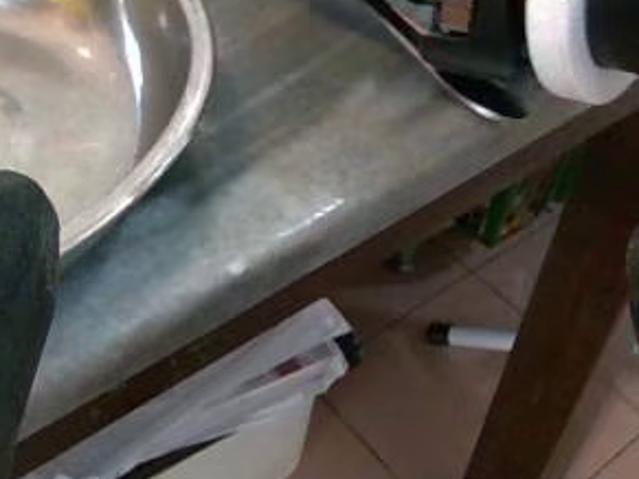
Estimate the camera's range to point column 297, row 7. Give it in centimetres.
27.1 centimetres.
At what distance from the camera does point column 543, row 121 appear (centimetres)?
25.0 centimetres.
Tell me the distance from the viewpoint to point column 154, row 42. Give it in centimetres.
22.7 centimetres.
